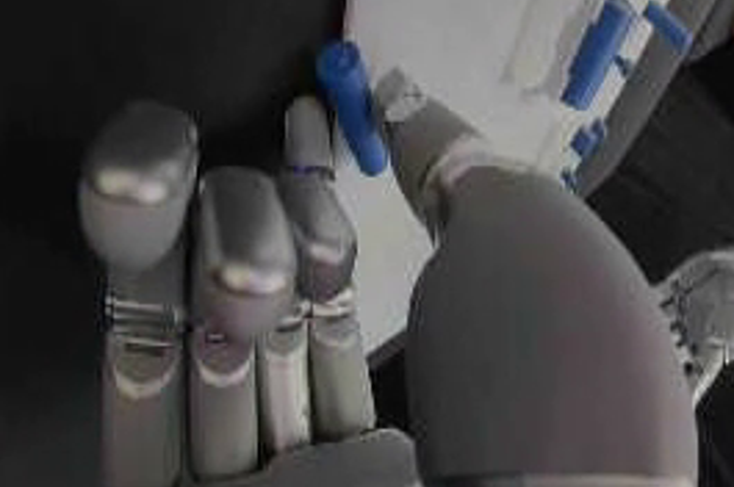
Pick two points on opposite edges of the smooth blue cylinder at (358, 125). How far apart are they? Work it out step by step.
Actual size ≈ 4.7 cm
Edges: (332, 46), (375, 174)
Size in the image = √((375 - 332)² + (174 - 46)²) = 135 px
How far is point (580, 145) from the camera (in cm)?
34.3
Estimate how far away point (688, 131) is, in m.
1.669
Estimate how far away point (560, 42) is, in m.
0.189
